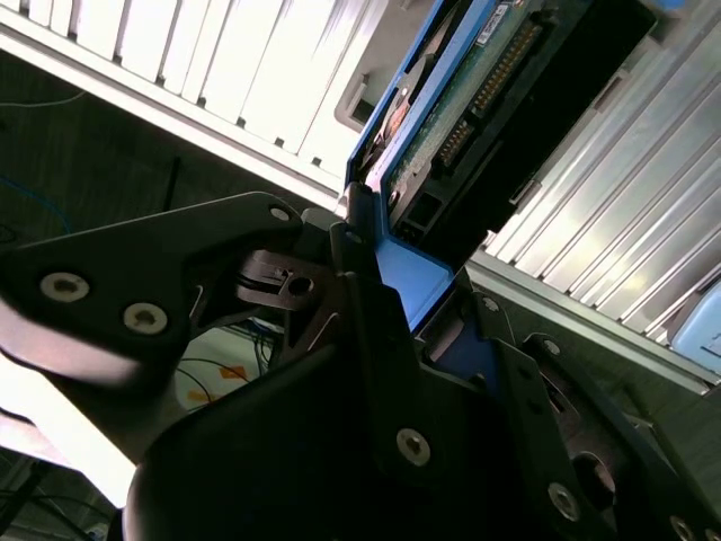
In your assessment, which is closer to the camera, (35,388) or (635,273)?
(35,388)

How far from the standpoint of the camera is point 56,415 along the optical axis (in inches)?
2.70

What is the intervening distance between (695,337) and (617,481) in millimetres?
495

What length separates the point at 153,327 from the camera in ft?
0.227

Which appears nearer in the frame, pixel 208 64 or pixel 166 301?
pixel 166 301

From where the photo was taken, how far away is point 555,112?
110 mm

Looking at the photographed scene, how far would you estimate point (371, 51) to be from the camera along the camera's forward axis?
377 mm

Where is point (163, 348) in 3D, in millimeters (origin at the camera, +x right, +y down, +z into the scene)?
(-30, 12, 68)

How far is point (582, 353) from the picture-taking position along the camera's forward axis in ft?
5.202

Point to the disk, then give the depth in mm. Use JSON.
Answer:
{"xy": [451, 125], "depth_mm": 125}

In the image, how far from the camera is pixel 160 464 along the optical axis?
5.6cm

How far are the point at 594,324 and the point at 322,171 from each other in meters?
0.364

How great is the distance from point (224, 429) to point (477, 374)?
0.207ft

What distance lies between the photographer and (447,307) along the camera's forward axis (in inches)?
5.47

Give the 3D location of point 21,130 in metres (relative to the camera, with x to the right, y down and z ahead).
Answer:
(-0.957, -0.392, 1.250)

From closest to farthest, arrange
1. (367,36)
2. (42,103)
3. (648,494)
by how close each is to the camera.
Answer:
(648,494) → (367,36) → (42,103)

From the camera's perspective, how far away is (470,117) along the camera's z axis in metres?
0.119

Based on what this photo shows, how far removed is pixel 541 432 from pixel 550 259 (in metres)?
0.439
